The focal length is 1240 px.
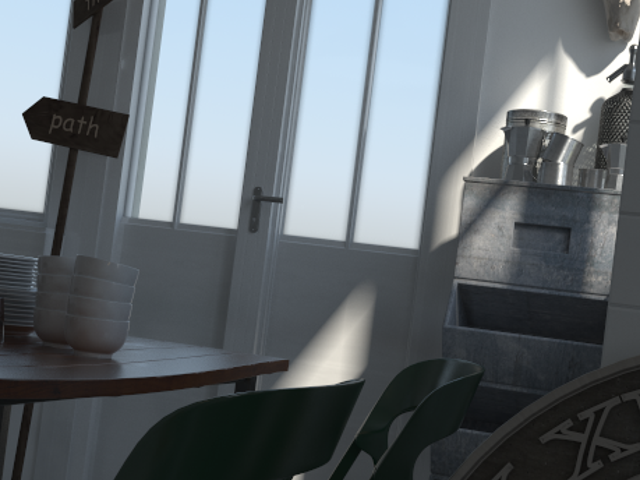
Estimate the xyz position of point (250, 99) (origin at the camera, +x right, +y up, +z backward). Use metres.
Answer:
(-0.27, 0.55, -4.83)

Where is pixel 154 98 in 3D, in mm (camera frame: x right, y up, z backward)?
(-669, 570, -4958)

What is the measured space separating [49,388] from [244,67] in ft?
9.68

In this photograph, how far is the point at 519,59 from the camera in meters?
4.46

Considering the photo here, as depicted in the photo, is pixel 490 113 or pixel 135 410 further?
pixel 135 410

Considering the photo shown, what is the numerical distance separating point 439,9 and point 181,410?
10.7ft

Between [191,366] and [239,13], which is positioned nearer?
[191,366]

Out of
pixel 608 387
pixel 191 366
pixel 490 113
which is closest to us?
pixel 608 387

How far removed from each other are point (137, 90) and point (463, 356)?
76.3 inches

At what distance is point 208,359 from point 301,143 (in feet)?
6.21

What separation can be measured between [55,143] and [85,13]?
0.54 m

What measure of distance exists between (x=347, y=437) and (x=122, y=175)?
137 cm

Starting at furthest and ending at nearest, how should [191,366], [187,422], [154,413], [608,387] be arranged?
1. [154,413]
2. [191,366]
3. [608,387]
4. [187,422]

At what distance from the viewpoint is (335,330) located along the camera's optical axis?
464cm

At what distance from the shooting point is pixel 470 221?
3.81 metres

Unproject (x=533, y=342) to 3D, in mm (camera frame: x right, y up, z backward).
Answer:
(625, -301, -3656)

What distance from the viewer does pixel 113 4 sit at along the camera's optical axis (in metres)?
4.96

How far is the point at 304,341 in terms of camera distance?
4.67 metres

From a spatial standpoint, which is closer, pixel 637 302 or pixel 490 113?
pixel 637 302

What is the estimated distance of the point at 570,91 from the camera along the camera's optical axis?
14.4ft

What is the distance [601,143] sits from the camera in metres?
4.17

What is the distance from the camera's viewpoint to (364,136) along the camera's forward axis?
4.67m

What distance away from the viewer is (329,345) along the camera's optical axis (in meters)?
4.64
